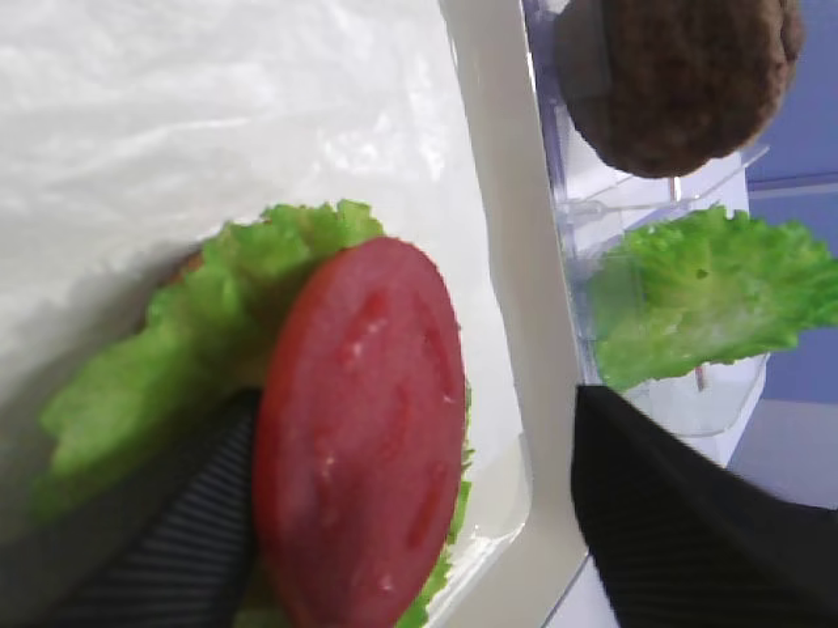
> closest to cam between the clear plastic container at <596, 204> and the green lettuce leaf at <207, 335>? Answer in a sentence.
When the clear plastic container at <596, 204> and the green lettuce leaf at <207, 335> are compared by distance to the camera, the closer is the green lettuce leaf.
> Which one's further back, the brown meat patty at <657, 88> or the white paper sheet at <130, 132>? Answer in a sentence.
Of the brown meat patty at <657, 88> and the white paper sheet at <130, 132>, the one sitting further away is the brown meat patty.
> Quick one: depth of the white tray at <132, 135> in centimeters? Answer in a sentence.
The white tray at <132, 135> lies at roughly 13.2 cm from the camera.
